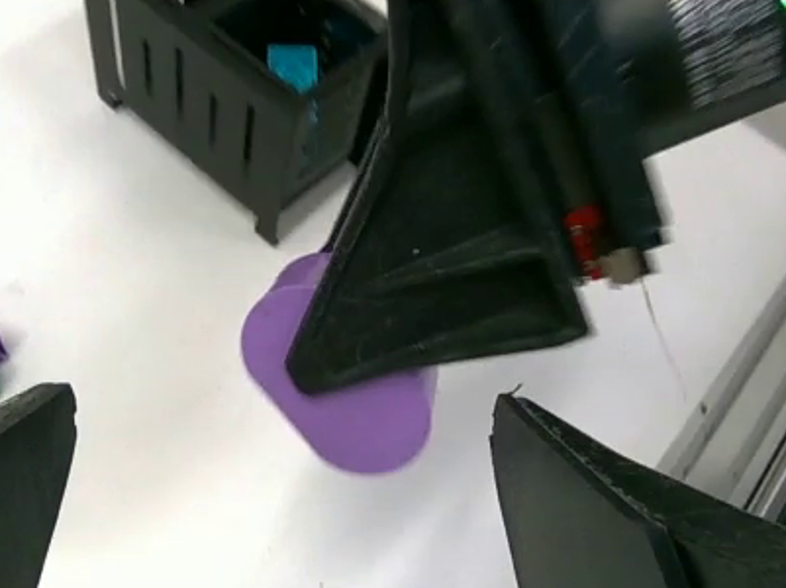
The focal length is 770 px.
### Should the camera pan left to bring the black container at (173, 61) to the centre of the shot?
yes

### Is a left pan the correct fix for the black container at (173, 61) being off-centre?
yes

